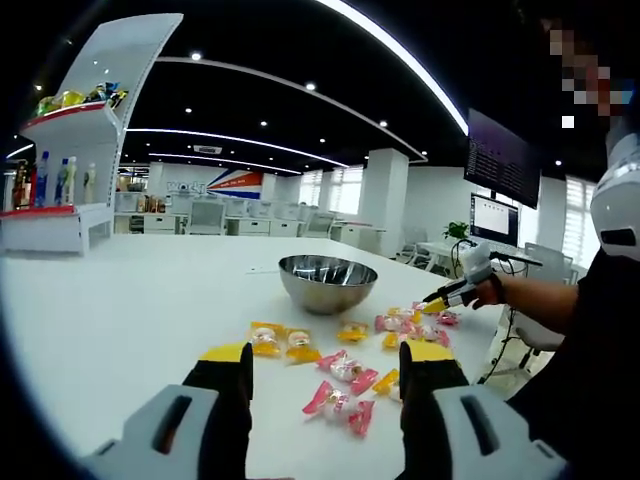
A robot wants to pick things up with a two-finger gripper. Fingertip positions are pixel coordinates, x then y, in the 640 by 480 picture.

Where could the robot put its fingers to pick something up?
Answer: [[337, 329], [370, 336]]

